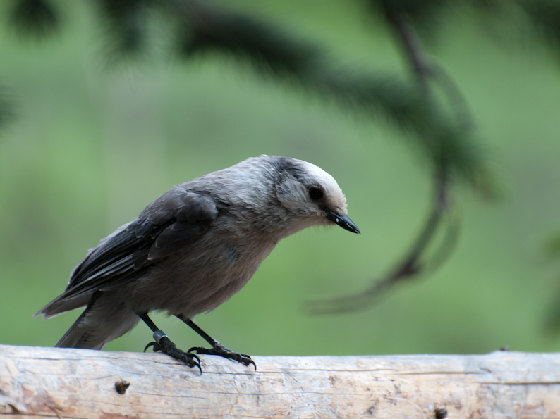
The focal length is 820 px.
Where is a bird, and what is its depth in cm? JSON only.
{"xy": [196, 252], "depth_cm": 50.3}
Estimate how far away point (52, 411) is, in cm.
40.9
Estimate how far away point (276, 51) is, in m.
0.357
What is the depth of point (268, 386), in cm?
47.4
